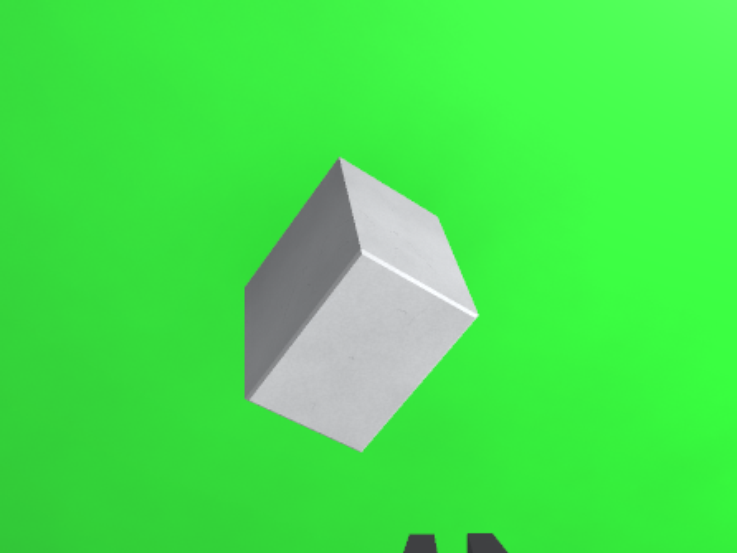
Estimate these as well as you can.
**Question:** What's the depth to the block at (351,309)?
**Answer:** 23.2 cm

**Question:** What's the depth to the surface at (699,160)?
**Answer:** 29.2 cm

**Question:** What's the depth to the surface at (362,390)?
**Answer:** 24.6 cm

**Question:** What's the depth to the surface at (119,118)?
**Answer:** 26.2 cm

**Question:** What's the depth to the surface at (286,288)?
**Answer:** 25.8 cm

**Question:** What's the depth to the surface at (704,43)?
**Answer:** 27.2 cm

